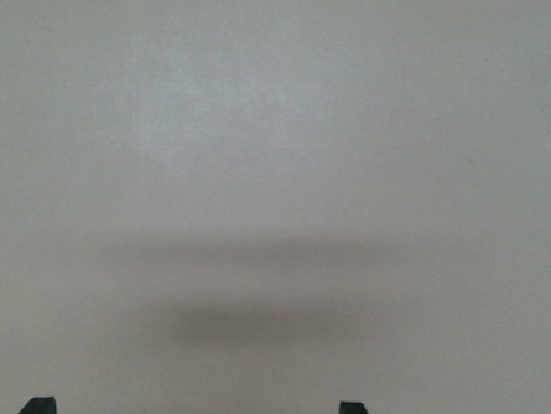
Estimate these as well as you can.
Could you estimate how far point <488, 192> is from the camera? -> approx. 562 mm
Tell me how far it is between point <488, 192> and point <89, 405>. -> approx. 526 mm
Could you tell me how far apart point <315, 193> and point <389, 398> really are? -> approx. 262 mm
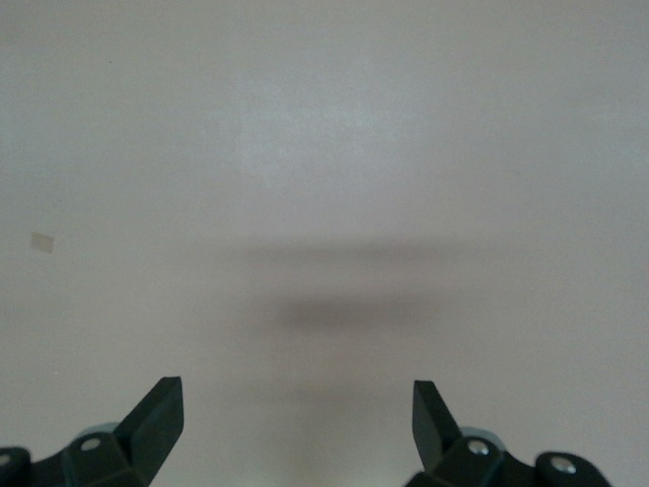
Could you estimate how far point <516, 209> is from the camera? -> approx. 532 mm
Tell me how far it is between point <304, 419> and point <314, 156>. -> approx. 381 mm
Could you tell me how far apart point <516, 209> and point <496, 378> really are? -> approx. 247 mm
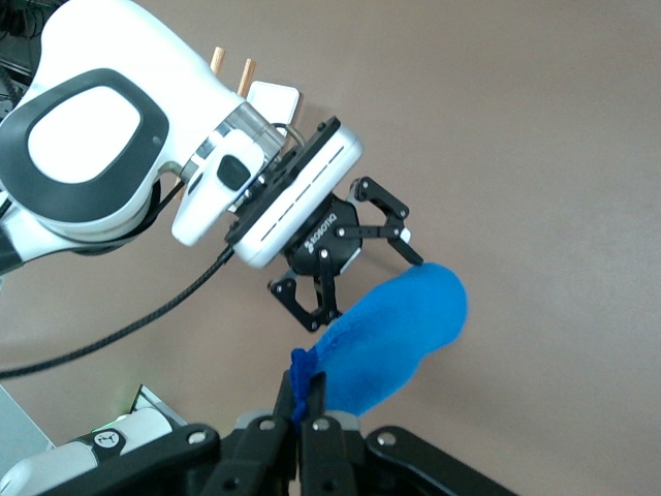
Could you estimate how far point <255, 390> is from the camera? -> approx. 680 mm
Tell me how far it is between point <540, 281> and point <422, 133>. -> approx. 265 mm
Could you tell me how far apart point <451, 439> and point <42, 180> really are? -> approx. 542 mm
